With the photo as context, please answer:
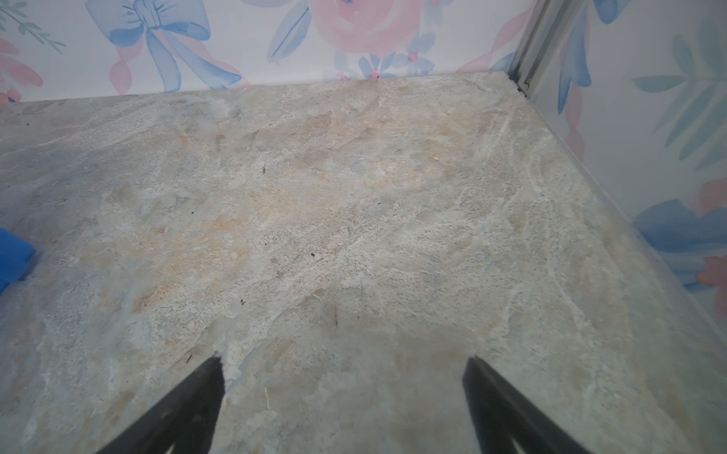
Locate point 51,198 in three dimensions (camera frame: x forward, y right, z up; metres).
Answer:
(0.253, -0.292, 0.027)

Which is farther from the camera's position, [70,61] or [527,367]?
[70,61]

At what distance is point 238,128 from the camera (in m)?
0.305

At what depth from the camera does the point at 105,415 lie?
15.3 cm

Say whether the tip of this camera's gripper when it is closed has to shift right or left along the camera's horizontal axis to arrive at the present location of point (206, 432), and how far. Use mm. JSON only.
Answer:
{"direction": "left", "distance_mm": 45}

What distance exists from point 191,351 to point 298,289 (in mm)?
78

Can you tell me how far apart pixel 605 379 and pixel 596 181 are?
24.5cm

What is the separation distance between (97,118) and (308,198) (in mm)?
319

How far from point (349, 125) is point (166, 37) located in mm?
264

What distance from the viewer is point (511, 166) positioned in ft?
0.825

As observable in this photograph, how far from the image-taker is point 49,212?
24.3 centimetres

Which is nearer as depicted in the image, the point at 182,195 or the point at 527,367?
the point at 527,367

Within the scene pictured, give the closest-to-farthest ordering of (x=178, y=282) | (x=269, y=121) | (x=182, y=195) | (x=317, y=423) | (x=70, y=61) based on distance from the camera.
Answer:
(x=317, y=423) < (x=178, y=282) < (x=182, y=195) < (x=269, y=121) < (x=70, y=61)

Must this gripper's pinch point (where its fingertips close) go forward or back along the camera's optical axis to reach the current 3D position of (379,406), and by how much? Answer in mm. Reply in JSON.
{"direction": "forward", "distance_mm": 56}

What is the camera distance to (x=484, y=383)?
0.267ft

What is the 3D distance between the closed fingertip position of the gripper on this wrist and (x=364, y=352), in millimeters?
77

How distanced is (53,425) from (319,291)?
171mm

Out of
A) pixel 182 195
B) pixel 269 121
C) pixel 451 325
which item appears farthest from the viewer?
pixel 269 121

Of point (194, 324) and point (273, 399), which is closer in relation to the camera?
point (273, 399)

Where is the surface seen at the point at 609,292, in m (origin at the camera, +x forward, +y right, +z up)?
(0.180, 0.186, -0.044)

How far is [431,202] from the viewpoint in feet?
0.758

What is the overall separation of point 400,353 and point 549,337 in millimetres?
98

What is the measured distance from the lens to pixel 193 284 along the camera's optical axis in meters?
0.196

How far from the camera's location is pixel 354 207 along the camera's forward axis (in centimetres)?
23.2

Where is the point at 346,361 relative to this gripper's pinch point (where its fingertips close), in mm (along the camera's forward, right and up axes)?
(69, 1, -31)

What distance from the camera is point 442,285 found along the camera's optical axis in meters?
0.188

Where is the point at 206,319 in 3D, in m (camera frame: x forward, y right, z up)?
(0.182, -0.099, -0.062)
